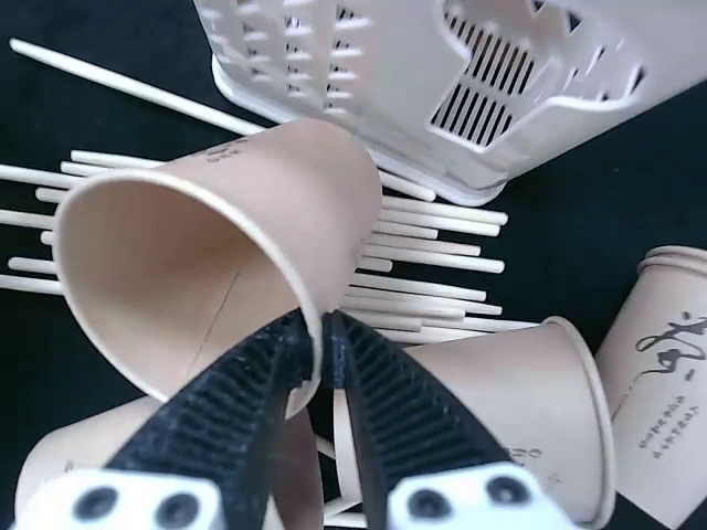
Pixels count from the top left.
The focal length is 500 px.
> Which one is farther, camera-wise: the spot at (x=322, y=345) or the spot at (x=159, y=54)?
The spot at (x=159, y=54)
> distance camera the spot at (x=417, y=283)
Approximately 0.220 m
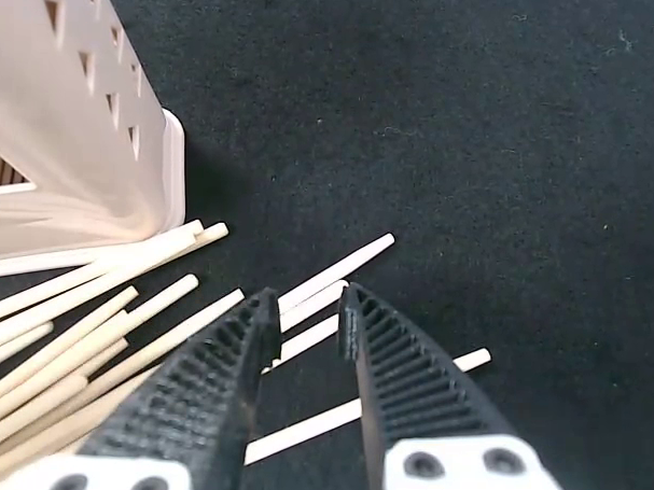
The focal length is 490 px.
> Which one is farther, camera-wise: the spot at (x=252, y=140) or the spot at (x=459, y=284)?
The spot at (x=252, y=140)
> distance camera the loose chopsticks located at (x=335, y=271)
Approximately 0.185 m
